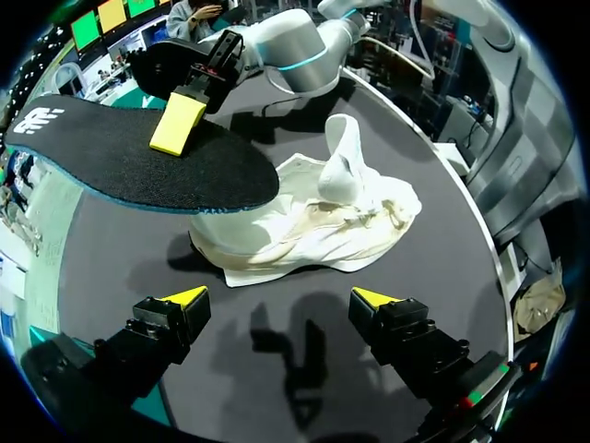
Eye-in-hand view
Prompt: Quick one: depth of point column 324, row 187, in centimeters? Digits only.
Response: 13.6

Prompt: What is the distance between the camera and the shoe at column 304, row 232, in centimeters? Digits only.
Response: 17.0

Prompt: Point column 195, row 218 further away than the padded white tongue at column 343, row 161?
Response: yes

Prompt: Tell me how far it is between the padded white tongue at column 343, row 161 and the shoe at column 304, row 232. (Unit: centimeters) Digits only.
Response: 7.1

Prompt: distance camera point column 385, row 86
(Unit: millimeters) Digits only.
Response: 2091

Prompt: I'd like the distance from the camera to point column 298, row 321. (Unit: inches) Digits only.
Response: 8.3

